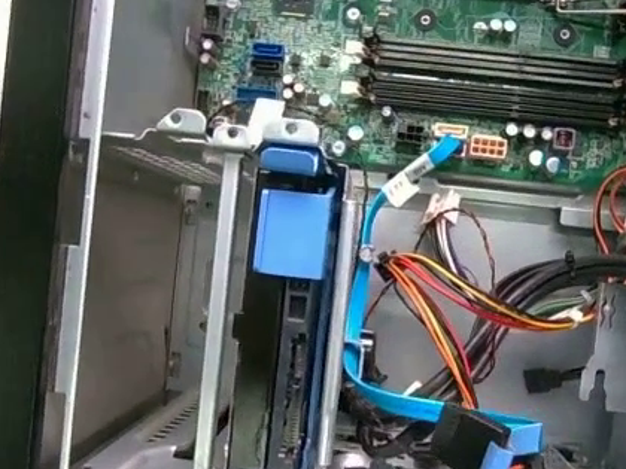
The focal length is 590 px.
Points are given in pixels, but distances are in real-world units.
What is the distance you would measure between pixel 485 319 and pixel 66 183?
188 mm

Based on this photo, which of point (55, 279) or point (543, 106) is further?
point (543, 106)

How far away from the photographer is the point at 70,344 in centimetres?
17.8

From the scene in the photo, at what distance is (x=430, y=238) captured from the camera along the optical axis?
0.323 m

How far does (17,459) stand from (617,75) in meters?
0.316

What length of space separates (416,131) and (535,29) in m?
0.087

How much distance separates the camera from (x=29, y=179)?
0.175m

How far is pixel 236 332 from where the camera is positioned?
0.615ft

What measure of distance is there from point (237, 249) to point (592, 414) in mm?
242

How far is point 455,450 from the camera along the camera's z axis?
16.1cm

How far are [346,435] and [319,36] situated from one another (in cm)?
21.1

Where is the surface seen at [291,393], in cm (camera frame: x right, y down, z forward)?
(-0.7, 5.1, 18.6)

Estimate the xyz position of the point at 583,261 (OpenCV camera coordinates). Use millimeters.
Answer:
(126, 12, 267)

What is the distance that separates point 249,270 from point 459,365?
12.1cm

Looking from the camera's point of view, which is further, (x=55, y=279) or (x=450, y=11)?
(x=450, y=11)

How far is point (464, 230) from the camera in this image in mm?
324

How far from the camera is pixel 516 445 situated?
0.153 m

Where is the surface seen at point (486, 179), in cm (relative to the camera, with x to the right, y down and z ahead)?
(9.6, -3.0, 32.2)

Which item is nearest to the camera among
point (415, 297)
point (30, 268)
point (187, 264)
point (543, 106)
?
point (30, 268)

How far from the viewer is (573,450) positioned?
0.316 m

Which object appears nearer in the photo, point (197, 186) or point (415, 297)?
point (415, 297)

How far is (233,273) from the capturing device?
190 millimetres

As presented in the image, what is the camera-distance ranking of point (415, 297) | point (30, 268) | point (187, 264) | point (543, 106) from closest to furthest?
point (30, 268) → point (415, 297) → point (543, 106) → point (187, 264)
